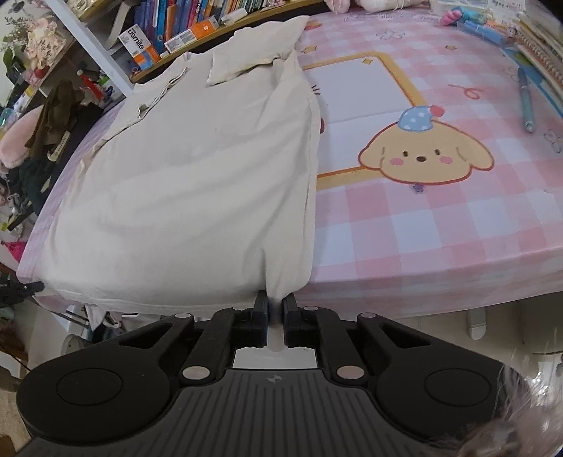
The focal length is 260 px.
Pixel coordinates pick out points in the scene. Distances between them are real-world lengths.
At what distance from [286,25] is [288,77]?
277 millimetres

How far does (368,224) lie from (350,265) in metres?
0.03

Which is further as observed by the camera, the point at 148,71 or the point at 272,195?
the point at 148,71

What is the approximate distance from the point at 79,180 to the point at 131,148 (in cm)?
18.7

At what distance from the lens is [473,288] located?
0.402ft

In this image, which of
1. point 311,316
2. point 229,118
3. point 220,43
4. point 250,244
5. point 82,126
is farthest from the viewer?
point 82,126

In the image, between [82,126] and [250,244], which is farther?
[82,126]

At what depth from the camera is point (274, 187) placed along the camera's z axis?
0.620ft

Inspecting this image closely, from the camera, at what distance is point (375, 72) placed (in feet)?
0.75

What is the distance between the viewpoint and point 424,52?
222mm

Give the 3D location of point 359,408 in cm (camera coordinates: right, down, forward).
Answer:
(1.8, 3.6, 4.3)

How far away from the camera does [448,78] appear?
0.613 ft

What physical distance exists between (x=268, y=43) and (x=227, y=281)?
1.431 ft

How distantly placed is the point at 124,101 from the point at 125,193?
0.58 metres

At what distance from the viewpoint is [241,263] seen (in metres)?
0.16

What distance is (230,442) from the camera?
0.116ft

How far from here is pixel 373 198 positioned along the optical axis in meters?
0.16

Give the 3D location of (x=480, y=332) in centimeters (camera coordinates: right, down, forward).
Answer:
(67.0, 32.0, 59.9)

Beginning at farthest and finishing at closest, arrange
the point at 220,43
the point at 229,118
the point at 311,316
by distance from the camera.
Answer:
the point at 220,43
the point at 229,118
the point at 311,316

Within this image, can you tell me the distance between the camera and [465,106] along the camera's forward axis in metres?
0.16

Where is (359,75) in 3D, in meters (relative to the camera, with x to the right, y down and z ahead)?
(0.095, -0.171, 0.235)

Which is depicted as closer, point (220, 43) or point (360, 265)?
point (360, 265)

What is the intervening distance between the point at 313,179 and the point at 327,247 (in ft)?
0.16
